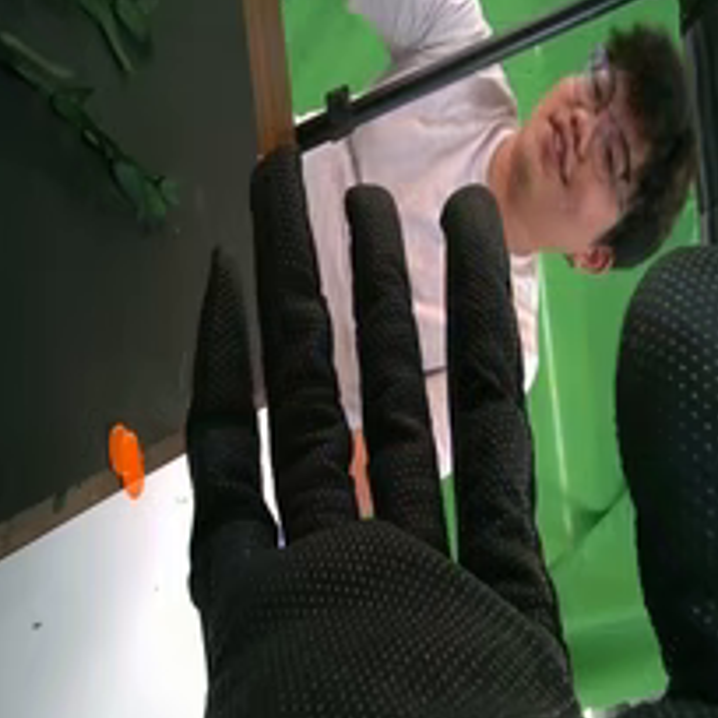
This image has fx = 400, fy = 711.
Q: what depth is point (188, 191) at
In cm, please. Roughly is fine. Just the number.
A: 26
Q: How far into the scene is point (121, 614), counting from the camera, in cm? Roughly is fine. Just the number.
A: 17
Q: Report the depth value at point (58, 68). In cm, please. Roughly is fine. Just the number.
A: 17
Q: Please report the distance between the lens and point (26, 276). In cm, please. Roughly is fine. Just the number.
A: 15
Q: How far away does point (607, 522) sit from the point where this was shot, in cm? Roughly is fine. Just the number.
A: 128
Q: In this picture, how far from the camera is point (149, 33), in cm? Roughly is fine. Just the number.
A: 23
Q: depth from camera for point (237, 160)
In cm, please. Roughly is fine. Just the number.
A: 33
